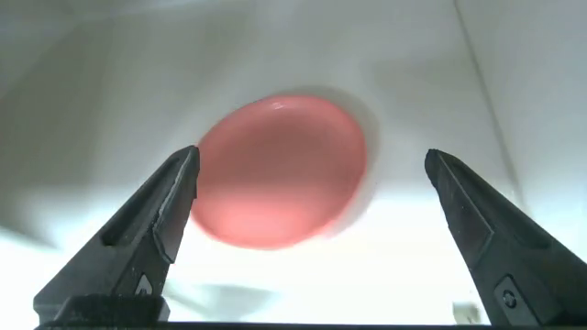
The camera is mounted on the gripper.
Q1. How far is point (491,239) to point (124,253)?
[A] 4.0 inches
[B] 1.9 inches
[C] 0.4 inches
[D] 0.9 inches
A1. A

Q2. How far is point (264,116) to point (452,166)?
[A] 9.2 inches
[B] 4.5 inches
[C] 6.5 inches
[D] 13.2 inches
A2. A

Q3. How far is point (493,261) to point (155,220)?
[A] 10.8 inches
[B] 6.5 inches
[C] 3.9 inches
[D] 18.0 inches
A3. C

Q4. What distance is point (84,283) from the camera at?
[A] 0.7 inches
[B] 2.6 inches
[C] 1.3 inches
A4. B

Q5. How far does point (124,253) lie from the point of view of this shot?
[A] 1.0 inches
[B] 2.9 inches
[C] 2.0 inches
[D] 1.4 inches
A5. B

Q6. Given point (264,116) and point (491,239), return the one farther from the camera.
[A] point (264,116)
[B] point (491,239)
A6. A

